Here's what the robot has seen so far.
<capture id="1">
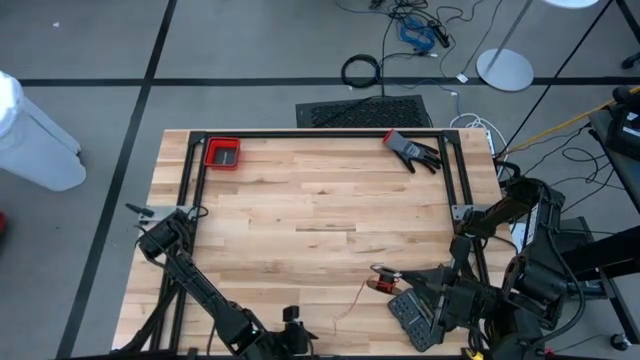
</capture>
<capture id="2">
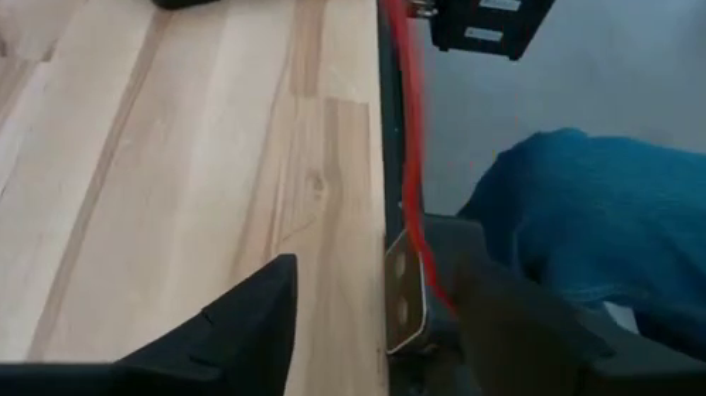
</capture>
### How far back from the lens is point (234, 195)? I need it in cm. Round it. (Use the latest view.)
~22 cm

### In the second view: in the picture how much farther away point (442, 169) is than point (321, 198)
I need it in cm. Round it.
~97 cm

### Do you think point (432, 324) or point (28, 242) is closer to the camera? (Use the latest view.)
point (432, 324)

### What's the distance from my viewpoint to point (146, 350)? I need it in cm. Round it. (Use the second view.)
~6 cm

